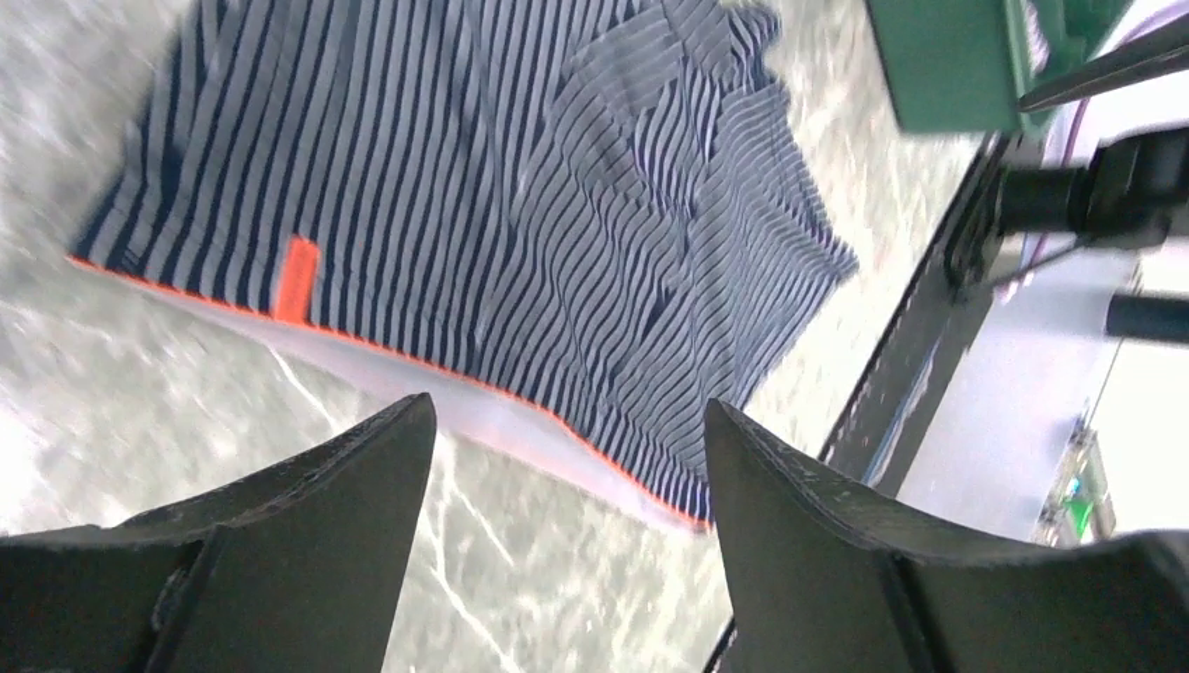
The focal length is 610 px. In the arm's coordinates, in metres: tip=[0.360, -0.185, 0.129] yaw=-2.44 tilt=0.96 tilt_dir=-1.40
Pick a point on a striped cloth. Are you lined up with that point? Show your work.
Striped cloth: pixel (522, 157)
Going straight down, the gripper lands at: (408, 356)
Offset right in the image ≈ 0.051 m
Offset up in the image ≈ 0.084 m
Image right, in the arm's axes = (cos(yaw), sin(yaw)) = (cos(-2.44), sin(-2.44)) = (-0.764, -0.645)
Image up, in the arm's axes = (-sin(yaw), cos(yaw)) = (0.645, -0.764)
Move = offset right × image right + offset up × image up = 0.051 × (-0.764, -0.645) + 0.084 × (0.645, -0.764) = (0.015, -0.097) m
New position = tip + move = (0.360, -0.185) + (0.015, -0.097) = (0.375, -0.282) m
Length of the move = √(0.015² + (-0.097)²) = 0.098 m
Lined up (within 0.02 m)? 0.098 ≥ 0.02, so no
